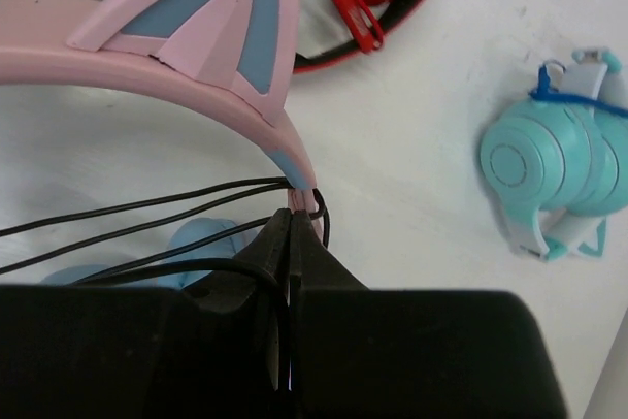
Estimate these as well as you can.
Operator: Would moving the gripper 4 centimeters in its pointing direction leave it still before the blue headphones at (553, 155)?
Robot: Yes.
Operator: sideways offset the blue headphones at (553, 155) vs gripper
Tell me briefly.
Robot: Best guess: 17.2 centimeters to the right.
